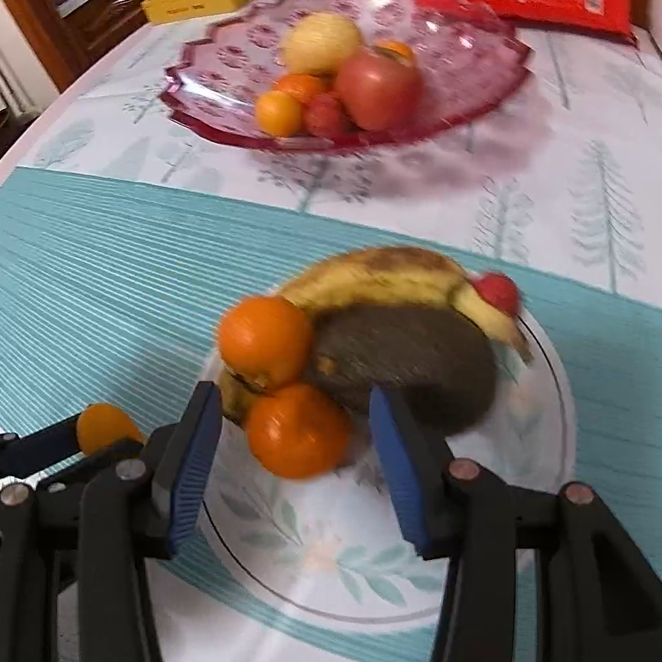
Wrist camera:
**Question:** After mirroring the image left-to-right, is the white plate located at (546, 426) on the left or right side?
**Answer:** Left.

**Question:** If a waterline drawn on the image rose steadily from its bottom edge, which of the spotted banana or the mandarin located at (297, 430) would it reach last?
**Answer:** The spotted banana.

